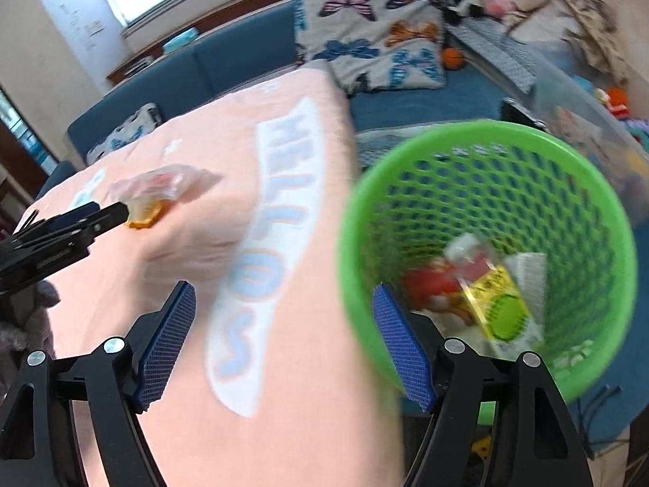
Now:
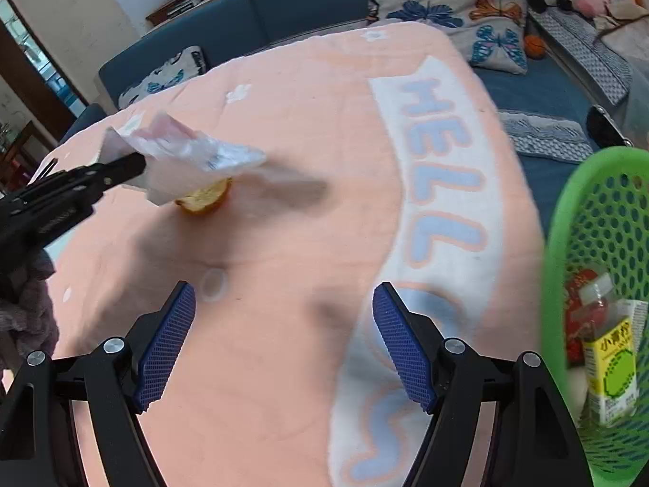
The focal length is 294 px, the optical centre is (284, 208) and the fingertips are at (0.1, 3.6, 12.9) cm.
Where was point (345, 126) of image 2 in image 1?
[233, 161]
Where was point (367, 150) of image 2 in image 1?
[242, 175]
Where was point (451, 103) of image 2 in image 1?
[307, 131]
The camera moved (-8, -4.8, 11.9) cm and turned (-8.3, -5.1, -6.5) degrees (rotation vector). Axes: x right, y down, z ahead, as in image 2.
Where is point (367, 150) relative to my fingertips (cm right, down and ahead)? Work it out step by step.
Match in image 1: (242, 175)
Lens distortion: small
Corrected for the turn = (242, 175) rotated by (8.3, 5.1, 6.5) degrees = (274, 128)
Disparity in x = 274 - 367 = -93 px
Pixels from centre = 274 - 284 = -10 px
Depth = (focal length * move right - pixels from centre * move ahead) / disparity = (294 * (-8) - (-10) * 11.9) / (-93) = (-2352 - (-119)) / (-93) = -2233 / (-93) = 24.0 cm
Right of the camera: about 7.1 cm
Down from the camera: about -4.9 cm
From the fingertips = (right, down, depth) - fingertips = (7.1, -4.9, 24.0) - (0.1, 3.6, 12.9) = (7.0, -8.5, 11.1) cm
Would closing now pinch that exact spot? no
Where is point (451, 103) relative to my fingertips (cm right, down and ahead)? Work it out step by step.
Match in image 1: (307, 131)
Lens distortion: too large to triangulate
Depth: about 22.7 cm
Right of the camera: about 15.5 cm
Down from the camera: about -9.7 cm
From the fingertips = (right, down, depth) - fingertips = (15.5, -9.7, 22.7) - (0.1, 3.6, 12.9) = (15.4, -13.3, 9.8) cm
Would closing now pinch that exact spot? no
